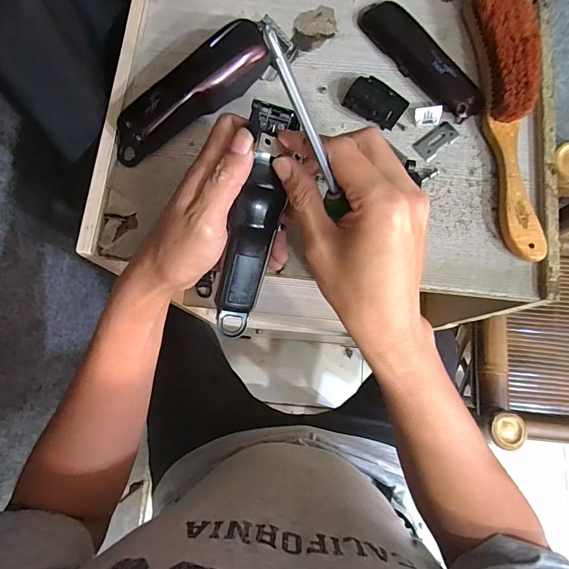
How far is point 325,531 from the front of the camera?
0.311 m

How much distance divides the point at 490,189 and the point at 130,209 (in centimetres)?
31.8

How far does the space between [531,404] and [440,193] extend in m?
0.810

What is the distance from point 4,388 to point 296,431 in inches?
15.77

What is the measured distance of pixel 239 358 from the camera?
1.170 m

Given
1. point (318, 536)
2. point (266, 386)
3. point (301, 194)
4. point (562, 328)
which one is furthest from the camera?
point (266, 386)

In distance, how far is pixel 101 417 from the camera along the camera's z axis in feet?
1.061

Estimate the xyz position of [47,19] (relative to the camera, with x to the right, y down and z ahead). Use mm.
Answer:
(-164, -184, 267)

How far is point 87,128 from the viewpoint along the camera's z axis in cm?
34.3

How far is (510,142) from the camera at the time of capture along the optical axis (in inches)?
13.03

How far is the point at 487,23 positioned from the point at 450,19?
50 mm

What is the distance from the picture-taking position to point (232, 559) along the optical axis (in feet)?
0.851

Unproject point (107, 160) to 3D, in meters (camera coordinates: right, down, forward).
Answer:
(-0.156, -0.109, 0.340)

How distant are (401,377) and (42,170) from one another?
0.566 m

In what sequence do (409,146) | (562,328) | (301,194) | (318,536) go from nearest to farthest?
(301,194) → (318,536) → (409,146) → (562,328)

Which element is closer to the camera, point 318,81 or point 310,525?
point 310,525

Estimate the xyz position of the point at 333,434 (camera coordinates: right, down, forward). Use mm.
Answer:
(73, 226, 579)

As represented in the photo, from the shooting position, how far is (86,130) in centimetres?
34.3

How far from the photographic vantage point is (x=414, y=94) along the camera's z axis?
1.163 feet

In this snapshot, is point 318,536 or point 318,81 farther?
point 318,81

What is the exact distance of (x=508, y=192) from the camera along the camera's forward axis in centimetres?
32.4

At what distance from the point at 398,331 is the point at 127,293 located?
7.63 inches
